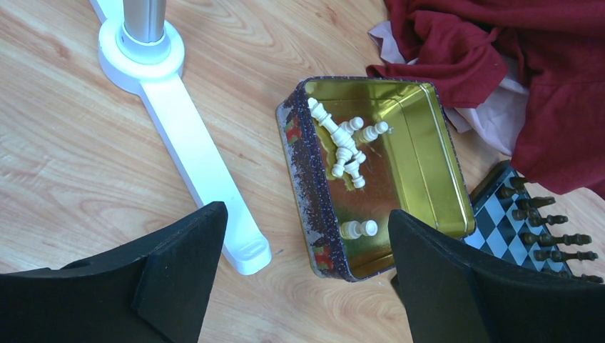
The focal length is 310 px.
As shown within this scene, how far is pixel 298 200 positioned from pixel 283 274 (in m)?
0.07

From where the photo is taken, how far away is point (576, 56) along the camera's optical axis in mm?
309

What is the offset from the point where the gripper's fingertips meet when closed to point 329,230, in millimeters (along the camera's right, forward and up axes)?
(18, 91, -25)

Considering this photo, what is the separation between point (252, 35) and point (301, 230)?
0.644ft

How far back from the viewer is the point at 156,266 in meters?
0.08

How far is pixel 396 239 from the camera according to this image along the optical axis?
0.14m

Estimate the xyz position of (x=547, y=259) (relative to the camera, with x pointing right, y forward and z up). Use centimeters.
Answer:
(33.8, 42.9, -12.0)

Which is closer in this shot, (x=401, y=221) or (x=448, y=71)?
(x=401, y=221)

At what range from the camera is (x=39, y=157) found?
202 millimetres

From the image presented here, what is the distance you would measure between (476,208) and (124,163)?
1.258 feet

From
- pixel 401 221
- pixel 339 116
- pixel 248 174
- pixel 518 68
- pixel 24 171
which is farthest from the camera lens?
pixel 518 68

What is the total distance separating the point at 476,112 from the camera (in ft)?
1.23

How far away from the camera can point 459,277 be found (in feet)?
0.26

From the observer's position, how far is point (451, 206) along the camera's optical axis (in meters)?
0.33

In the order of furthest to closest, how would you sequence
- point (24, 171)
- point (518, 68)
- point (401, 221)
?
point (518, 68) → point (24, 171) → point (401, 221)

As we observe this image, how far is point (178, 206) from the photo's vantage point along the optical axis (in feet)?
0.77

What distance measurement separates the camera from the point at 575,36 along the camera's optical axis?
30.5 centimetres

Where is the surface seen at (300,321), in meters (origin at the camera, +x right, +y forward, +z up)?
(-0.006, 0.260, -0.124)

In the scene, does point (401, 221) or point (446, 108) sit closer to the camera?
point (401, 221)

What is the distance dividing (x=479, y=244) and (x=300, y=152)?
0.26 metres

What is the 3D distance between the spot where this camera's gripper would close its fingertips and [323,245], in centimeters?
11.0

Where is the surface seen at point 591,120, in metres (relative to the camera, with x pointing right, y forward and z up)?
(0.292, 0.313, 0.056)

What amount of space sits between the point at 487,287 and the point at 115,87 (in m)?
0.27

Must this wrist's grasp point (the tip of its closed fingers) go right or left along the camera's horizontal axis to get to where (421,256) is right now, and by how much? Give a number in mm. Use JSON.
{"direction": "right", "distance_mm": 40}

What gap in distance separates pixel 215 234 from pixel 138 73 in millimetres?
153

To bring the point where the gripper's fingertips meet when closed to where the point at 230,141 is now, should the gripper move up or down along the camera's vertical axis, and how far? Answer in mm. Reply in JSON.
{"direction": "up", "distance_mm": 47}

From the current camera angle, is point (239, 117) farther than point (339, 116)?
No
